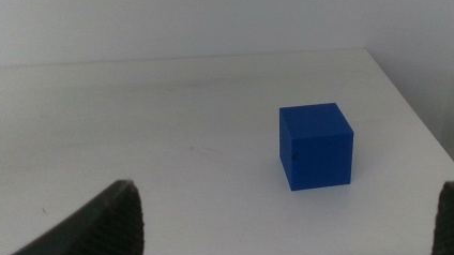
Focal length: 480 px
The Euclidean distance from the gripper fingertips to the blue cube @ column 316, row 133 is 10.5 in.
